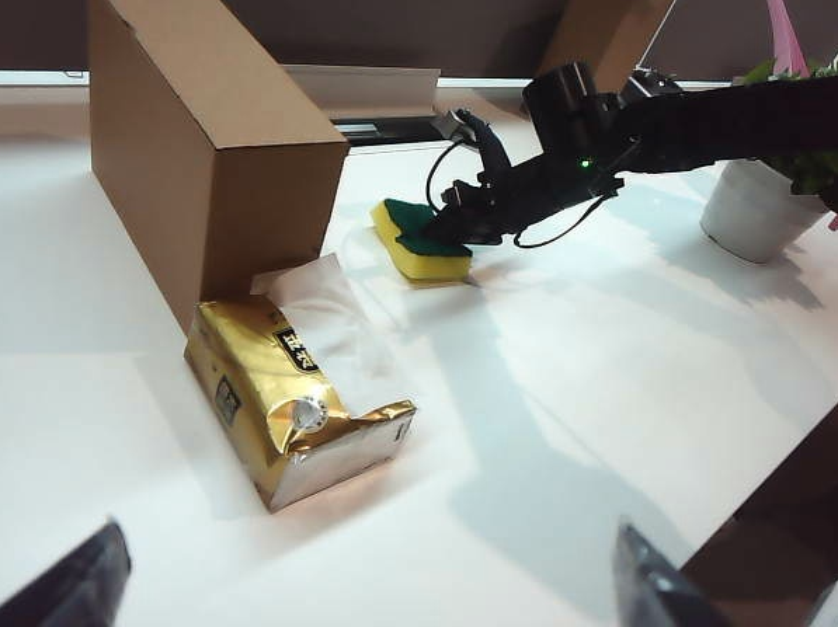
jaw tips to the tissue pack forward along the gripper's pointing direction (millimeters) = 219
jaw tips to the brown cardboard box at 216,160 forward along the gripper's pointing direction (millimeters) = 291
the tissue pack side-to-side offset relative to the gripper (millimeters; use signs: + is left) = +70
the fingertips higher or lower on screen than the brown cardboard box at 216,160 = lower
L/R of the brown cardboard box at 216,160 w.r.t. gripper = left
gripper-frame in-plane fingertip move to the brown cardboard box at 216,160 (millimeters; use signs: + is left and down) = (+116, +32)
